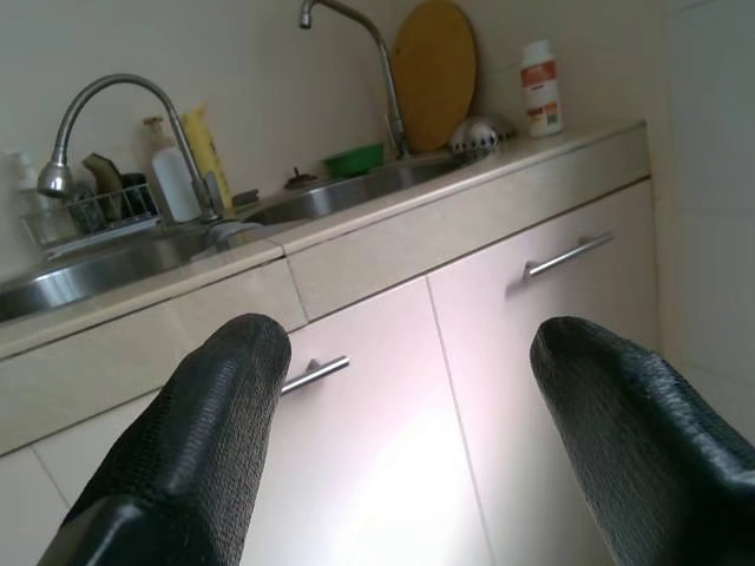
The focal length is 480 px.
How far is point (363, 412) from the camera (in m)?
0.52
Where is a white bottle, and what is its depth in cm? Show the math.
Position in the image: (538, 64)
Endpoints: (523, 91), (558, 86)
Span in the image = √((558 - 523)² + (91 - 86)²) = 35 px
Actual span ≈ 5.0 cm
Depth = focal length · actual span / span in the image = 480 · 5.0 / 35 = 68.6 cm
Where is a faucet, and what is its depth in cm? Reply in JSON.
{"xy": [396, 126], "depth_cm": 100.8}
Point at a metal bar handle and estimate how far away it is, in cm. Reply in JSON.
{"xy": [588, 244], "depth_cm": 61.6}
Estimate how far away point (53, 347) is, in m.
0.37
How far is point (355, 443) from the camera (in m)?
0.52
